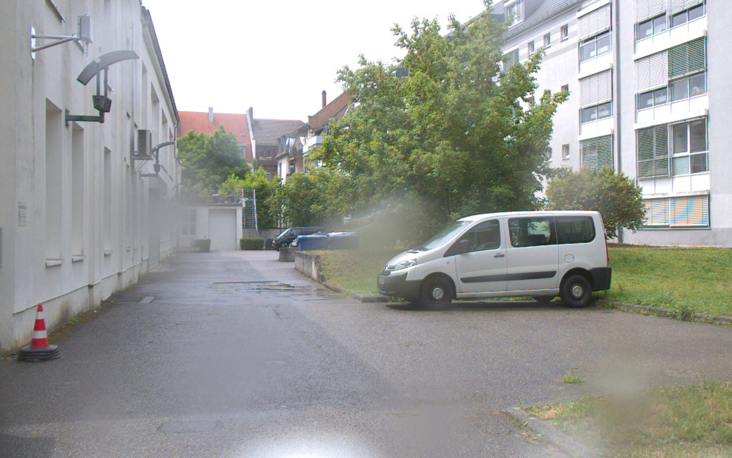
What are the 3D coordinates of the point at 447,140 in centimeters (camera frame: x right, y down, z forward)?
(243, -251, 2148)

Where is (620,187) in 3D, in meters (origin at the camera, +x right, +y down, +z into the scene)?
(10.37, -1.61, 29.32)

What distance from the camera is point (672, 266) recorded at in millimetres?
19366

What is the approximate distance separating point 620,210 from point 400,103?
34.7ft

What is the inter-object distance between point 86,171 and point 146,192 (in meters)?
14.3

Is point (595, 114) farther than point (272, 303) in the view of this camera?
Yes

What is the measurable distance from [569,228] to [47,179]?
1106cm

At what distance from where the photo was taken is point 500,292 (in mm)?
14651

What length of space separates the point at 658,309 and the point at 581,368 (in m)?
6.54

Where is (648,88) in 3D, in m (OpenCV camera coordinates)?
(12.78, -6.06, 32.46)

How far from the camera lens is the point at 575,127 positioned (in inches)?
1488

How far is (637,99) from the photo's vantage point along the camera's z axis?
110ft

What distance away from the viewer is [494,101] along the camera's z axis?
2148 cm

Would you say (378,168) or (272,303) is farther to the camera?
(378,168)

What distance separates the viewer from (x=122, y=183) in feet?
60.0

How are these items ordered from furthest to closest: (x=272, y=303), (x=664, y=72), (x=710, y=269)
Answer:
(x=664, y=72) → (x=710, y=269) → (x=272, y=303)

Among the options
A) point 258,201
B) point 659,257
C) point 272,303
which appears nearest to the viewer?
point 272,303

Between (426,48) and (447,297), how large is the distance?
13.8m

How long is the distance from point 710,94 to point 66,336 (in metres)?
27.1

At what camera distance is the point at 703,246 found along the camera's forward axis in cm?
2573

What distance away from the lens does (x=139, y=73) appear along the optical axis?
2374cm

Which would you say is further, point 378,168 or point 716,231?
point 716,231

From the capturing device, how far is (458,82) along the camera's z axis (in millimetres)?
22266
